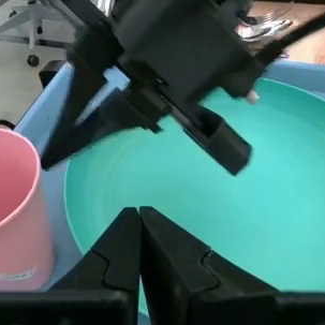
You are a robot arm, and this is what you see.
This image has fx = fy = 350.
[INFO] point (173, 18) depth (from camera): 5.2 in.
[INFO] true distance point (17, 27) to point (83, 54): 92.3 in.
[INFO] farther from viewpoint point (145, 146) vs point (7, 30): Point (7, 30).
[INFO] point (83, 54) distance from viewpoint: 7.1 in.
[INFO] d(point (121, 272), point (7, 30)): 98.0 in.
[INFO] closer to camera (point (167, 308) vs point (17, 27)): Point (167, 308).
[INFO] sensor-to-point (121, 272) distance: 2.5 in.
